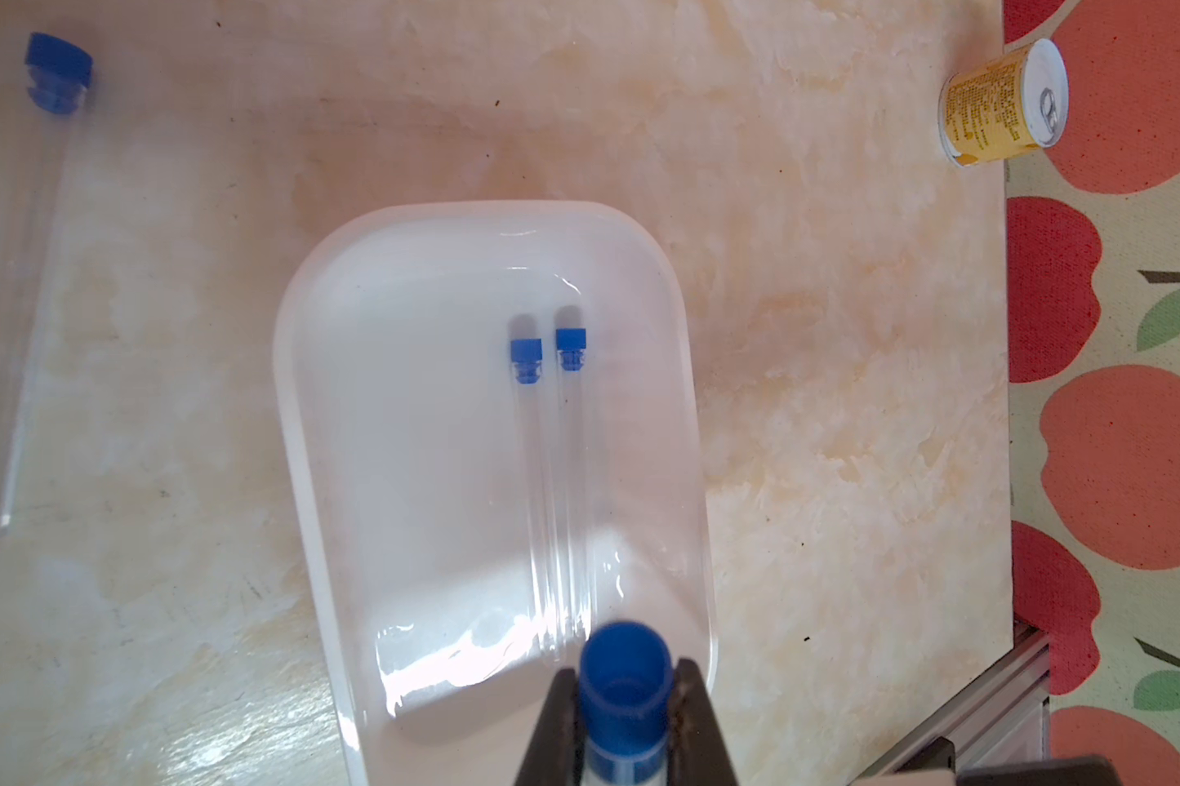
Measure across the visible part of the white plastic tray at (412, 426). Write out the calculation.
Actual size ≈ 16.6 cm
Opposite edges: (306, 556), (705, 513)
Size in the image = √((705 − 306)² + (556 − 513)²) = 401 px
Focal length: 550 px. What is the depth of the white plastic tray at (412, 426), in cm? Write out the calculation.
Depth = focal length × actual size / size in the image = 550 × 16.6 / 401 = 22.8 cm
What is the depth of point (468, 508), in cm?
26.7
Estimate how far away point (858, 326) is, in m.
0.420
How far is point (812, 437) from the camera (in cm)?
39.7
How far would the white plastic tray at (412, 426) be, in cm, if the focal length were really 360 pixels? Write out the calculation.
Depth = focal length × actual size / size in the image = 360 × 16.6 / 401 = 14.9 cm
